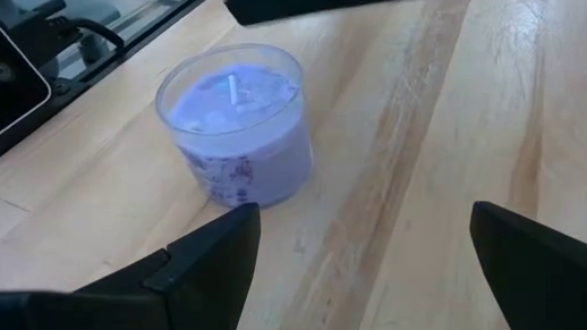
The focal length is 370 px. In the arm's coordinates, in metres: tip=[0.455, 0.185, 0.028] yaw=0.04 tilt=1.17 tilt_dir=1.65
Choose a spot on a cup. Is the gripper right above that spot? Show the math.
Cup: pixel (237, 128)
Going straight down, the gripper lands at: (365, 256)
Error right in the image ≈ -0.039 m
Error up in the image ≈ 0.027 m
Image right, in the arm's axes = (cos(yaw), sin(yaw)) = (cos(0.04), sin(0.04)) = (0.999, 0.040)
Image up, in the arm's axes = (-sin(yaw), cos(yaw)) = (-0.040, 0.999)
Move = error right * image right + error up * image up = -0.039 * (0.999, 0.040) + 0.027 * (-0.040, 0.999) = (-0.040, 0.025) m
Goal = tip + move = (0.455, 0.185) + (-0.040, 0.025) = (0.415, 0.210) m
Length of the move = sqrt((-0.040)^2 + 0.025^2) = 0.047 m
Lined up (within 0.02 m)? 0.047 >= 0.02, so no
